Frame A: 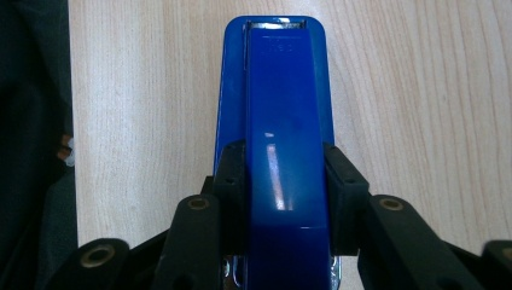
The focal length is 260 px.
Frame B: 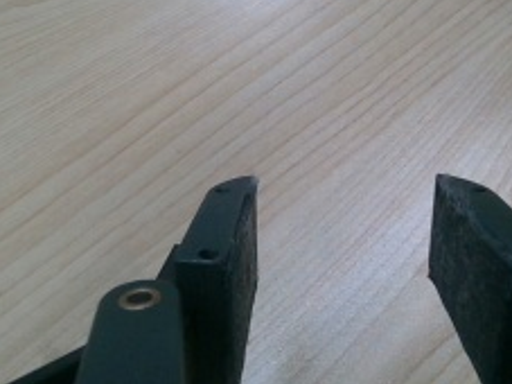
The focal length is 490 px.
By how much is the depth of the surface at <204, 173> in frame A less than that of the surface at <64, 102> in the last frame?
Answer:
8.1 cm
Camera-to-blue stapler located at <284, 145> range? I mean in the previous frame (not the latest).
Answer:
8.4 cm
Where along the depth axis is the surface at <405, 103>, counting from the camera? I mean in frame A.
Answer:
12.9 cm
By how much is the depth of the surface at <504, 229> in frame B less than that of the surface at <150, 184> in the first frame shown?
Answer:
5.5 cm
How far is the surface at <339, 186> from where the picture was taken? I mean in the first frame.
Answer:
7.3 cm
